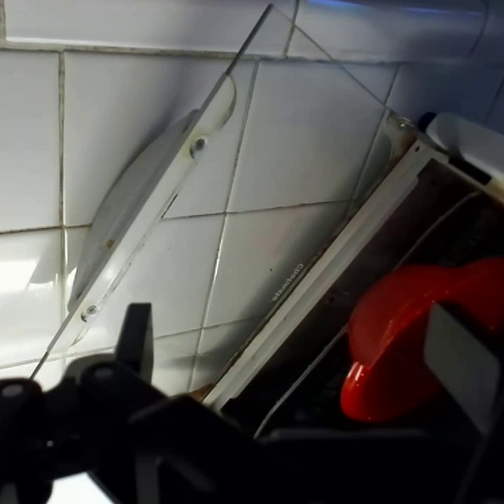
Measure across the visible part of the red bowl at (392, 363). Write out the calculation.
Physical size ≈ 13.9 cm
Opposite edges: (340, 401), (492, 257)
Size in pixels = √((492 - 340)² + (401 - 257)²) = 209 px
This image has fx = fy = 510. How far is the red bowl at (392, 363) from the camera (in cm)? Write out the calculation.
Depth = focal length · physical size / size in pixels = 510 · 13.9 / 209 = 33.9 cm
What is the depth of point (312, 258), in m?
0.39
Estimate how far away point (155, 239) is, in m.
0.34
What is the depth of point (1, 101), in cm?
25.3
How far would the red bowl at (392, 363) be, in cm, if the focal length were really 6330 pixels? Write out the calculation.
Depth = focal length · physical size / size in pixels = 6330 · 13.9 / 209 = 421.0 cm
